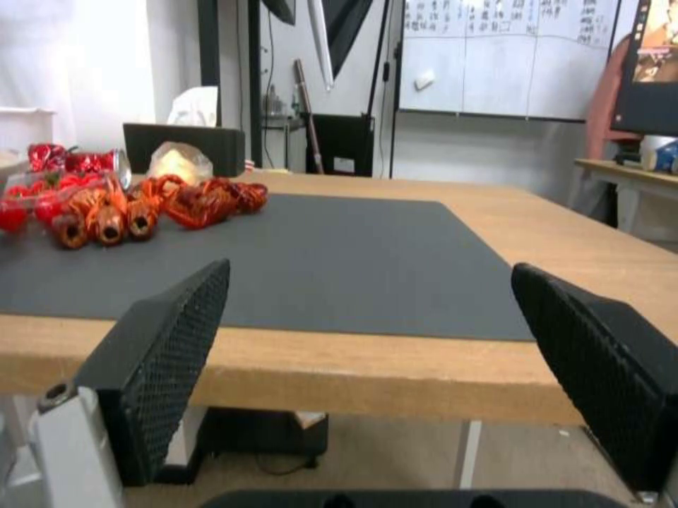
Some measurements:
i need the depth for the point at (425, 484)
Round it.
111 cm.
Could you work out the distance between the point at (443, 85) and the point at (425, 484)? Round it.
They're about 206 cm apart.
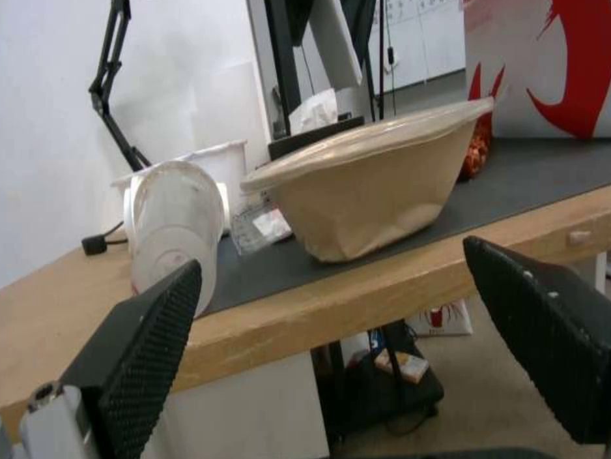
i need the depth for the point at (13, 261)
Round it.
81 cm.
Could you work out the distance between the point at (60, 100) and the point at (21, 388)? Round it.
They're about 75 cm apart.
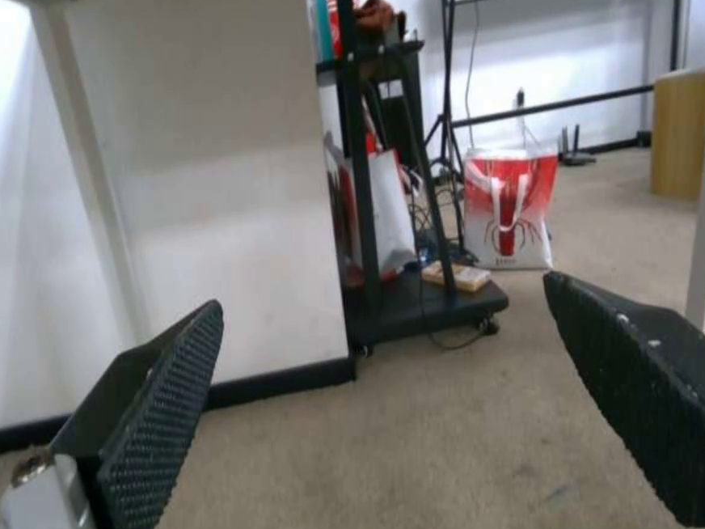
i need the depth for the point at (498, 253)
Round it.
137 cm.
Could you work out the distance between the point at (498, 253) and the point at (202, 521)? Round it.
They're about 110 cm apart.
